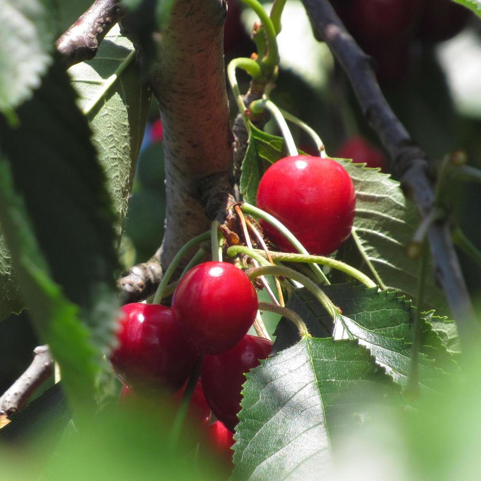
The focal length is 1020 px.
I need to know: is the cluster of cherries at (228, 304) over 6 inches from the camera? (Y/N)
Y

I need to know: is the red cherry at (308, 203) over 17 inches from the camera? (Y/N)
N

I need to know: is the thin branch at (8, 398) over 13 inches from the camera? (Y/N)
N

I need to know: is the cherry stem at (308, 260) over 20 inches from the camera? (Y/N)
N

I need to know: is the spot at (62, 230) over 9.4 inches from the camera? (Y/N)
N

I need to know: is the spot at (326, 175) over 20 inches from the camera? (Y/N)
N

